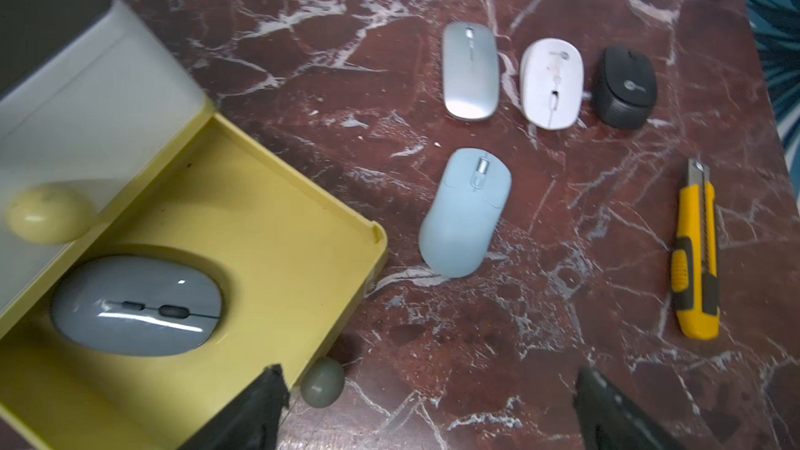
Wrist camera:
Operator: Making a two-panel strip of the dark grey mouse near (128, 304) and the pale blue oval plastic mouse near (458, 226) arranged as they are in the photo, which panel goes on the right, the pale blue oval plastic mouse near (458, 226) or the dark grey mouse near (128, 304)?
a) the dark grey mouse
b) the pale blue oval plastic mouse
Robot: b
Operator: If the wrist turned the camera away from the dark grey mouse near (128, 304), would it be turning right or left?
a) left
b) right
Robot: b
Operator: A robot reported the dark grey mouse near (128, 304) as the more distant object compared with the silver mouse near (470, 62). Was that report accurate?
a) no
b) yes
Robot: a
Operator: If you pan a magnifier downward starting at the photo's top edge, which of the dark grey mouse near (128, 304) or the pale blue oval plastic mouse near (458, 226) does it pass over first?
a) the dark grey mouse
b) the pale blue oval plastic mouse
Robot: b
